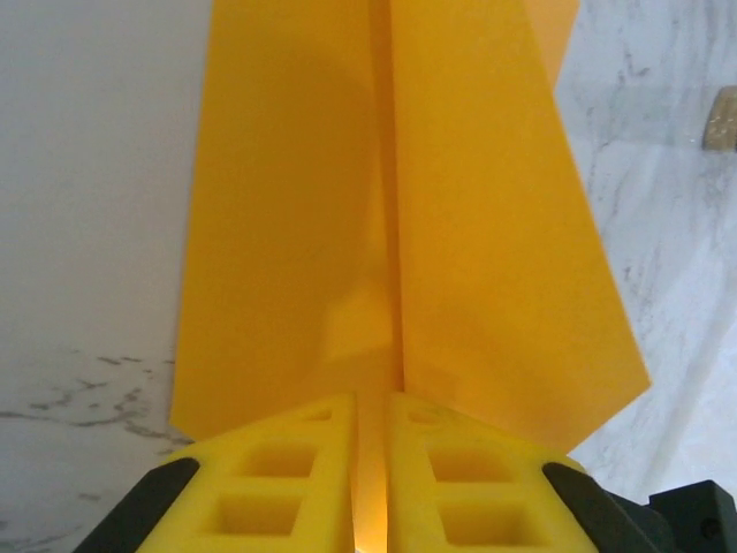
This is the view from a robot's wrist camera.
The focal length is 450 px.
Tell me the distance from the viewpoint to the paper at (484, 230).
about 9.2 centimetres

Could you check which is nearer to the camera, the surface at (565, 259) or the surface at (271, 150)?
the surface at (271, 150)

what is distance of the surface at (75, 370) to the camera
about 6.4 centimetres

